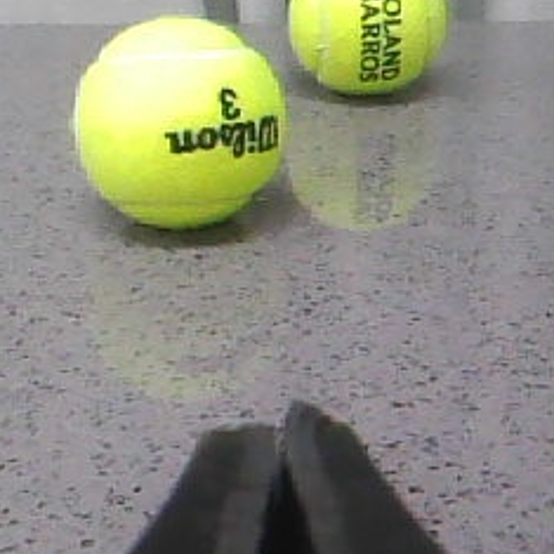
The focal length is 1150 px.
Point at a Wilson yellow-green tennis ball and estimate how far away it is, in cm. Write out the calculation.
Position in the image: (175, 102)
Opposite edges: (74, 122), (284, 122)
Size in the image = 284 - 74 = 210 px
Real size ≈ 6.6 cm
Depth = focal length × real size / size in the image = 1150 × 6.6 / 210 = 36.1 cm
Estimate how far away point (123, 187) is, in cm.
35.8
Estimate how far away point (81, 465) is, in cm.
26.4
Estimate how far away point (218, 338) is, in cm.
31.7
